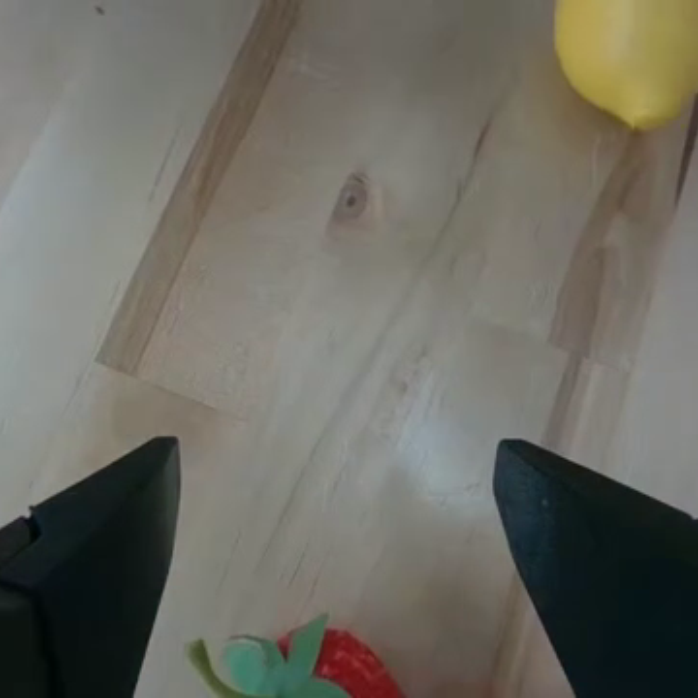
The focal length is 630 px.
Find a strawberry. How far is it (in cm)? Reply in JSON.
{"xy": [318, 666], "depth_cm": 13.9}
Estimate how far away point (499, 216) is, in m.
0.176
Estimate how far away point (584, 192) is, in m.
0.177
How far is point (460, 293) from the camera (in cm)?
17.2
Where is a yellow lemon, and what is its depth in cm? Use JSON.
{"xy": [640, 47], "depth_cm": 15.1}
